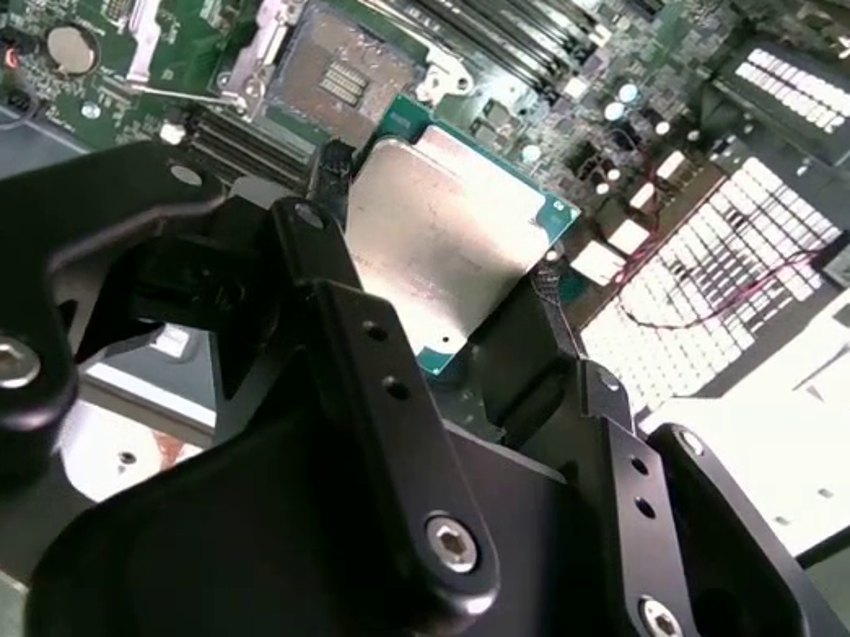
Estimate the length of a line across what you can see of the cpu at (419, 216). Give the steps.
Physical span: about 4.6 cm
Edges: (363, 166), (505, 293)
Apparent span = sqrt((505 - 363)^2 + (293 - 166)^2) = 191 px
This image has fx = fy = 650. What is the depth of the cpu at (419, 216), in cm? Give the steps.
Depth = focal length * physical span / apparent span = 650 * 4.6 / 191 = 15.7 cm
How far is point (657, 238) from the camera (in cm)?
31.1
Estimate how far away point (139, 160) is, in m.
0.104
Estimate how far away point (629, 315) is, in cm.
38.4
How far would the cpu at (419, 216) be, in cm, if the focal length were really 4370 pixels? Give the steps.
Depth = focal length * physical span / apparent span = 4370 * 4.6 / 191 = 105.2 cm
